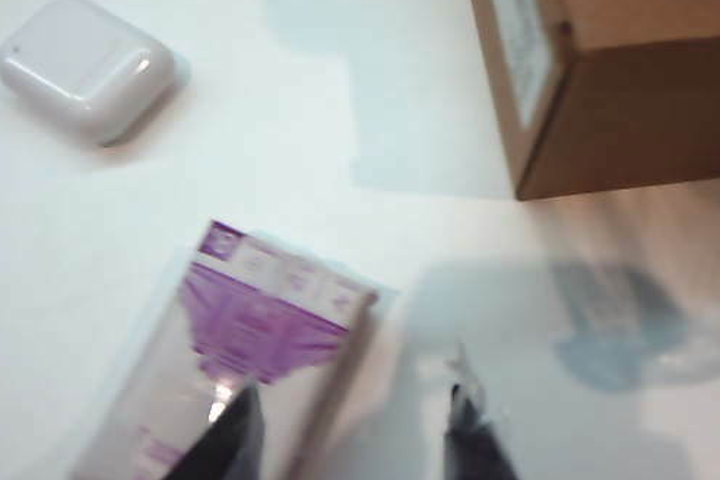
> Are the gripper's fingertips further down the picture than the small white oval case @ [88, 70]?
yes
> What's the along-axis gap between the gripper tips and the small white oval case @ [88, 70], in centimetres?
14.6
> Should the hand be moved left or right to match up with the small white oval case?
left
